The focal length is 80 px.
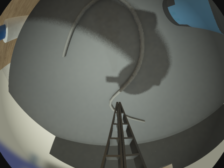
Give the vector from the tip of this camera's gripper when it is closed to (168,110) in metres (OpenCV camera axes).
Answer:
(0.165, 0.051, 0.069)

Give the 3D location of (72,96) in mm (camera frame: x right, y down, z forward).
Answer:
(-101, 33, 192)

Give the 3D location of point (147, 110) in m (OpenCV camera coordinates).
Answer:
(0.099, 0.074, 0.202)

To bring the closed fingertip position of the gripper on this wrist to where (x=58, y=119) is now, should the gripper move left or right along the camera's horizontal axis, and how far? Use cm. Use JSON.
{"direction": "left", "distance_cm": 26.7}

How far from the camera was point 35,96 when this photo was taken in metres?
0.227

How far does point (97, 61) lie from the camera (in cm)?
13.2

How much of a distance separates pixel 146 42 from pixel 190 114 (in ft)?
1.223

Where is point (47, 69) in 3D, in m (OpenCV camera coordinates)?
(-0.150, -0.035, 0.147)

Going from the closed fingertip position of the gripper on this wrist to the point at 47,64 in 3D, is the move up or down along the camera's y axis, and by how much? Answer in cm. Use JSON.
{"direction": "up", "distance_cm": 7.7}

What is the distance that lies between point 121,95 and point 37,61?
0.223m

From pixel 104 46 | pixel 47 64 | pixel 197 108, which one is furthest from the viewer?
pixel 197 108

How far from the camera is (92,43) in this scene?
0.375 ft

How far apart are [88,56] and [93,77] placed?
0.041 meters

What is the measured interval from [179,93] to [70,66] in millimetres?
264

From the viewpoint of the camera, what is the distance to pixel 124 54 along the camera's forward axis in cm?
12.2

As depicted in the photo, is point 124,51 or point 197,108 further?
point 197,108

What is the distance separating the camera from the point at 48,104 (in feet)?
0.788

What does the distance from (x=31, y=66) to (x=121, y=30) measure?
0.810 ft

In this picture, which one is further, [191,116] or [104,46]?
[191,116]

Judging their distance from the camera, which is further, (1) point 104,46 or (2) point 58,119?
(2) point 58,119

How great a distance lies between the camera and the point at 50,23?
8.9 centimetres

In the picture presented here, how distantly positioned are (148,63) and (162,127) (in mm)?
324

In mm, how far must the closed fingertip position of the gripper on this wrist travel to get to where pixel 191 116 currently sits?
414

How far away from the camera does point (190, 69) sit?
0.387 ft

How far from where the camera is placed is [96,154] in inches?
18.56

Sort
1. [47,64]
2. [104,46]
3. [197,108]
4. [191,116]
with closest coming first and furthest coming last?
[104,46]
[47,64]
[197,108]
[191,116]

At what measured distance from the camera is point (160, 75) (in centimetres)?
13.6
